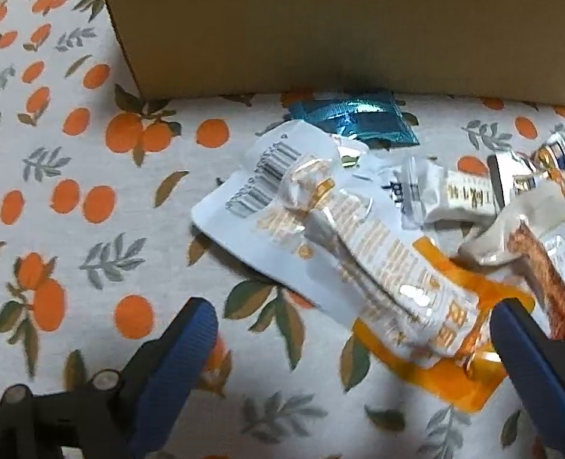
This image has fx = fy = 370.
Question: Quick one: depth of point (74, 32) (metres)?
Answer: About 0.226 metres

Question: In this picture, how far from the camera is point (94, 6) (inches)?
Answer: About 9.3 inches

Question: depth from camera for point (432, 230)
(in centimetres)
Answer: About 17.6 centimetres

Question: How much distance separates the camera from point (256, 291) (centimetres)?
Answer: About 17.0 centimetres

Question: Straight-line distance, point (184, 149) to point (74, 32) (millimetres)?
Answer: About 160 millimetres

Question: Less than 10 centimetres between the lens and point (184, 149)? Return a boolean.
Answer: False

